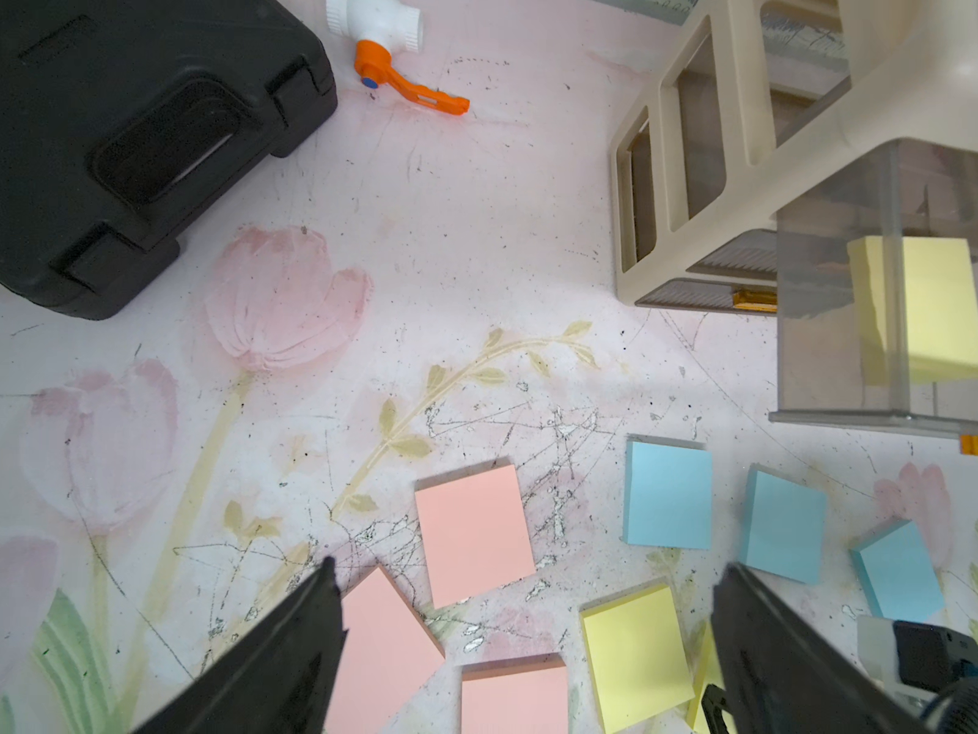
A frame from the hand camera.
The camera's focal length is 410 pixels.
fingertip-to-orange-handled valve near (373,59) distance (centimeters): 38.2
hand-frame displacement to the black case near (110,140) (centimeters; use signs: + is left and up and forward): [+25.0, +8.5, +21.0]
